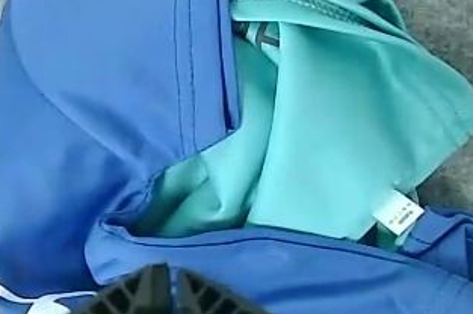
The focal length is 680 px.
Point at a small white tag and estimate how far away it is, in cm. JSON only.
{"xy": [399, 212], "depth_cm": 25.9}
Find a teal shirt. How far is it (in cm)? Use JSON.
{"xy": [352, 112], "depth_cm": 25.5}
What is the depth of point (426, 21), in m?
0.292
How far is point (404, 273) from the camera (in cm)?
24.9
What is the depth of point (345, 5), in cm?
25.0
